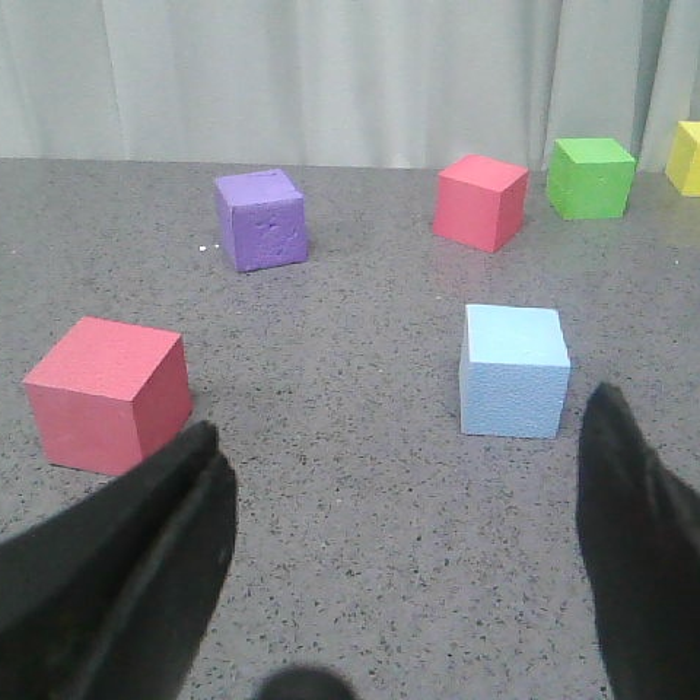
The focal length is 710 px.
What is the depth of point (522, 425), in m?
0.441
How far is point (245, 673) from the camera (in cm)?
31.6
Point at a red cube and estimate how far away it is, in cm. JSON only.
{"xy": [108, 394], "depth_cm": 36.7}
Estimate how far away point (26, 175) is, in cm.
71.0
